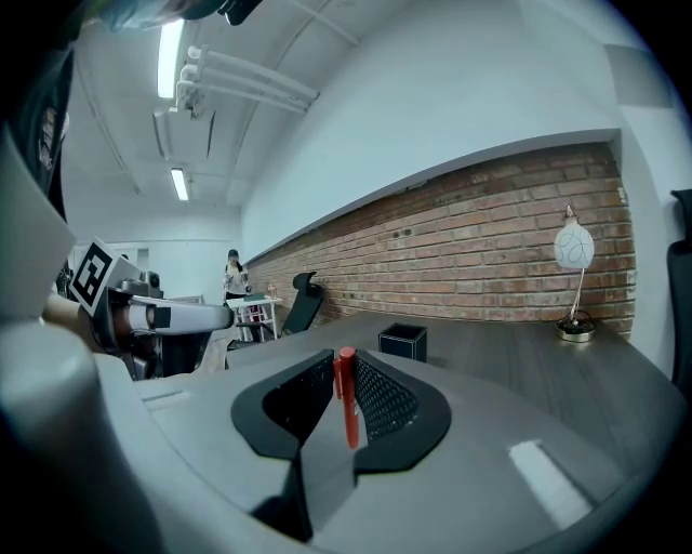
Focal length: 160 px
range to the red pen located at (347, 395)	0.09 m.
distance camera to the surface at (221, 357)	1.67 m.
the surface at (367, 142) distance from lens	0.78 m.
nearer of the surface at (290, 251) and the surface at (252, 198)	The surface at (290, 251).
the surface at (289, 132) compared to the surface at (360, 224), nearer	The surface at (360, 224).
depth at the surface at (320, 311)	1.44 m.
